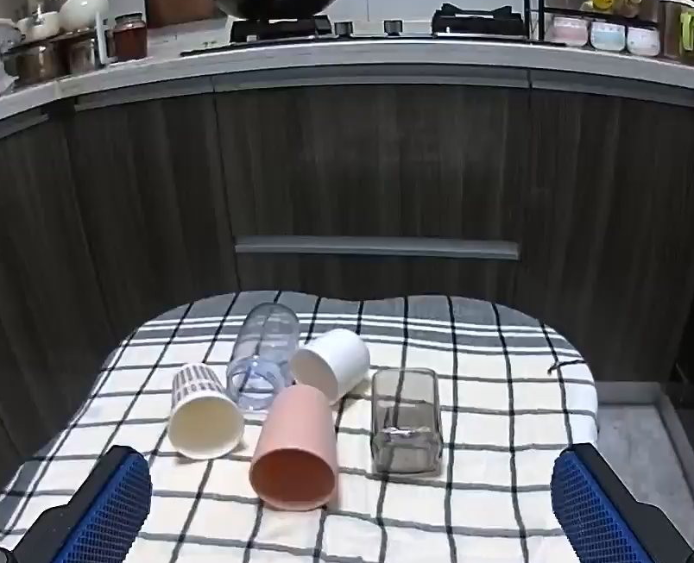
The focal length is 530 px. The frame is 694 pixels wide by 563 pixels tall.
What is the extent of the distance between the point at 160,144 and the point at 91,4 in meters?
0.708

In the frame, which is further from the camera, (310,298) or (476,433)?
(310,298)

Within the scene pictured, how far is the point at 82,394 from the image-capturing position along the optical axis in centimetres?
117.6

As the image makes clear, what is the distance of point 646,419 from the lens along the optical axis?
3.673 ft

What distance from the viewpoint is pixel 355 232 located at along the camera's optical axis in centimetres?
108.1

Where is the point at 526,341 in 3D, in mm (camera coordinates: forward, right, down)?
(643, 226, 75)

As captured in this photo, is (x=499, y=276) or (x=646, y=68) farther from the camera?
(x=499, y=276)

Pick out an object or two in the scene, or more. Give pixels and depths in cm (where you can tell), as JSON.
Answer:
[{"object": "clear square glass", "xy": [406, 419]}, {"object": "patterned white cup", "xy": [205, 415], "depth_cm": 48.2}, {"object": "pink cup", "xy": [296, 445], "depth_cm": 40.8}, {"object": "clear round glass", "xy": [261, 354]}, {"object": "plain white cup", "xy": [335, 363], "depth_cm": 53.2}]

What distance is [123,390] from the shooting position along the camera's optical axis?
588 mm

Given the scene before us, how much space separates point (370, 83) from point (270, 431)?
0.706 meters

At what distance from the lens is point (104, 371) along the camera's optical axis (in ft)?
2.056

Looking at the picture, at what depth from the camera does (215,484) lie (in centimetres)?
46.2

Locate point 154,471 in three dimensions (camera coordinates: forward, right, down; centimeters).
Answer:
(47.2, -18.9, 18.4)

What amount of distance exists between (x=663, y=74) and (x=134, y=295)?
49.64 inches

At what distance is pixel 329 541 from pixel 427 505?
0.092m

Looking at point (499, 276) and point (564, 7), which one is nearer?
point (499, 276)

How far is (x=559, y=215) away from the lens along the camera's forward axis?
0.989 metres

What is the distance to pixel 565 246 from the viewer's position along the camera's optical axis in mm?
1015
